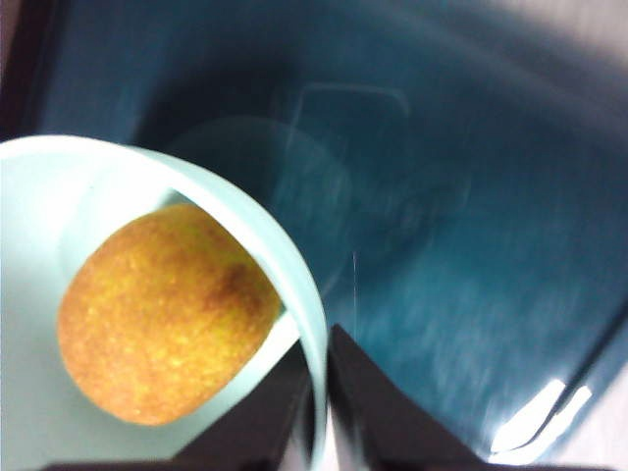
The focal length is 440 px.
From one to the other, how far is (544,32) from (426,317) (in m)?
0.113

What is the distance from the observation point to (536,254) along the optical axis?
0.173 metres

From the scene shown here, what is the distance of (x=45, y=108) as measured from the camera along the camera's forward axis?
17.4 cm

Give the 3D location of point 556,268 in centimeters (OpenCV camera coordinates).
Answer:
(9.2, 1.3, 17.4)

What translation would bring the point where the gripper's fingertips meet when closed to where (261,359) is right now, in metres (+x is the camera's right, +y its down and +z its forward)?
(-0.021, 0.011, 0.020)

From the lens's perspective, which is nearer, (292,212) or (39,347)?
(39,347)

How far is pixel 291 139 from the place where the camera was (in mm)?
170

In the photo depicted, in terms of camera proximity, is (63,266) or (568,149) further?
(568,149)

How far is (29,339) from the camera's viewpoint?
13.5cm

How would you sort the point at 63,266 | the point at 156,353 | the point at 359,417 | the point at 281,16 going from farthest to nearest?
the point at 281,16 → the point at 63,266 → the point at 156,353 → the point at 359,417

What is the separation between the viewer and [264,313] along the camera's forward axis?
122 millimetres

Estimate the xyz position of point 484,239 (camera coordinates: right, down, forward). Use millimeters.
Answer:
(63, 2, 173)

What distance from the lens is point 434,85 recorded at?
161mm

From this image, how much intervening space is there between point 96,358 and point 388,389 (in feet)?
0.240

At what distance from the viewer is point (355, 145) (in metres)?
0.168

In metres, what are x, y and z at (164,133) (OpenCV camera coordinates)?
(-0.061, -0.039, 0.173)

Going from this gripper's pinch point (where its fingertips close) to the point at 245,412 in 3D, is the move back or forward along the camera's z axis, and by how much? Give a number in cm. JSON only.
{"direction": "back", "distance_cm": 4.4}

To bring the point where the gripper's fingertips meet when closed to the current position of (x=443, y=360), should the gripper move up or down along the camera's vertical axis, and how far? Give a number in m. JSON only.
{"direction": "down", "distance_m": 0.024}

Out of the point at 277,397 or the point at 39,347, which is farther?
the point at 39,347

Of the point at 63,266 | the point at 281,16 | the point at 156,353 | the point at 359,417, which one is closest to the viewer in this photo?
the point at 359,417

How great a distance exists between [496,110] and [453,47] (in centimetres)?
2.7

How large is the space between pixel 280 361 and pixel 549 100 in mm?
133

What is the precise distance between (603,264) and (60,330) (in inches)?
7.34

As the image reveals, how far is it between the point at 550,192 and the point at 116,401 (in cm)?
16.0

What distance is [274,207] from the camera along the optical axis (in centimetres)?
17.7

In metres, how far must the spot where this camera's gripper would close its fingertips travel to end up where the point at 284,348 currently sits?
0.021

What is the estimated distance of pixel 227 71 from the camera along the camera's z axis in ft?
0.543
